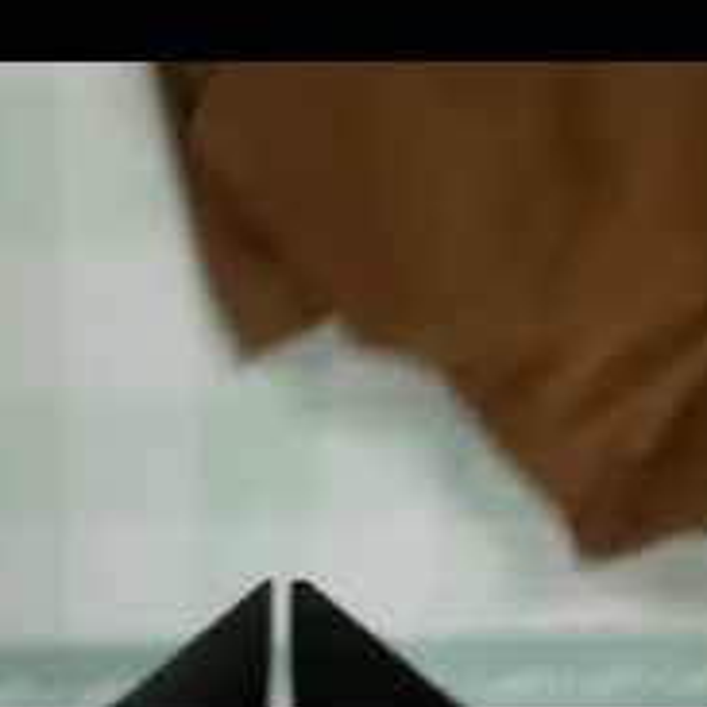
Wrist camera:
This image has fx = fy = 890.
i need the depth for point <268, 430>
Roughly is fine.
29 cm.
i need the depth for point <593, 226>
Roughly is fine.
29 cm.
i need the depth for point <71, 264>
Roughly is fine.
27 cm.
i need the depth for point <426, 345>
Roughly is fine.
28 cm.
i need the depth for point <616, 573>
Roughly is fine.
32 cm.
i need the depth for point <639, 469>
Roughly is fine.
31 cm.
